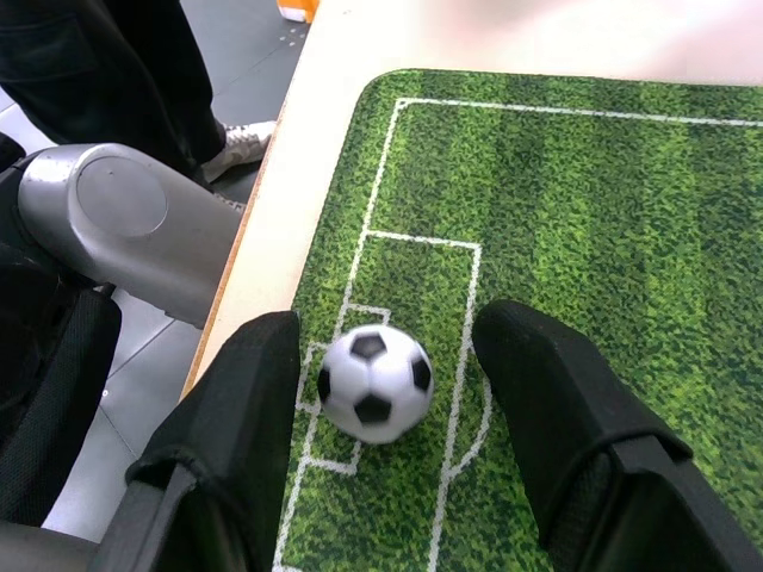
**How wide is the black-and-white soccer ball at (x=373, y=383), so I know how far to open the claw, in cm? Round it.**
2 cm

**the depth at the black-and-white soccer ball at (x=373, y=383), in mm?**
86 mm

